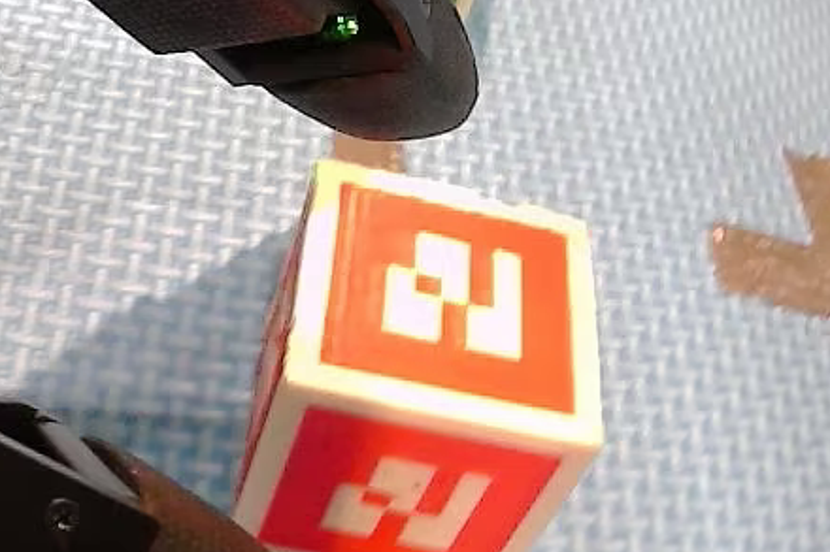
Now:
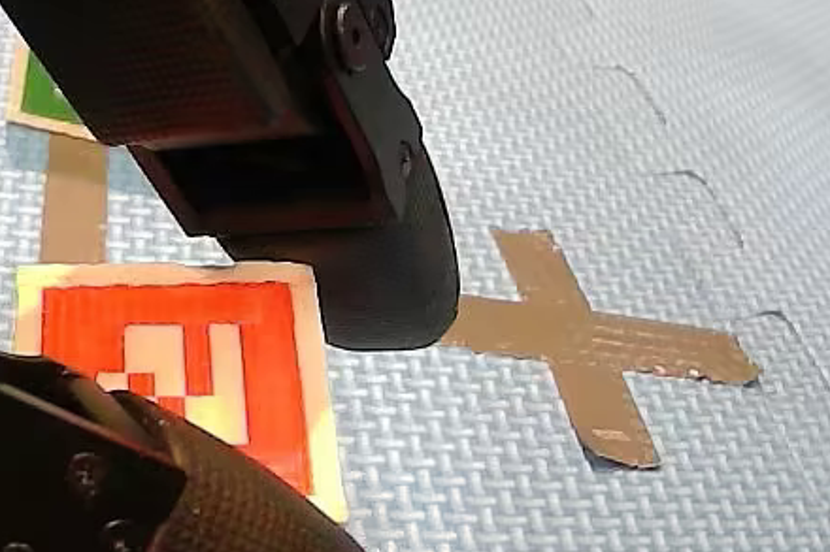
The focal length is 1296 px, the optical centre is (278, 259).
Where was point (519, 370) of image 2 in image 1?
[811, 329]
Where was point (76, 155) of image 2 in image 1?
hidden
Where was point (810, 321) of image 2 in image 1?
out of view
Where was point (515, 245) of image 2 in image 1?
[807, 174]
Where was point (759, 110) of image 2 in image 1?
out of view
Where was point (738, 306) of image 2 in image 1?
out of view
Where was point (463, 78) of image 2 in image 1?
out of view
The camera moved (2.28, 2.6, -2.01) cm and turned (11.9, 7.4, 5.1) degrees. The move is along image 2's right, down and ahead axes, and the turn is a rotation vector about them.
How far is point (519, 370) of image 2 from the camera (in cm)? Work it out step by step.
Same point in image 1: (811, 329)
Lens distortion: too large to triangulate
Estimated depth ~ 21.2 cm
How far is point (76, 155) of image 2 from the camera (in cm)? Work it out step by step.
Same point in image 1: hidden, so can't triangulate
Estimated depth ~ 23.9 cm
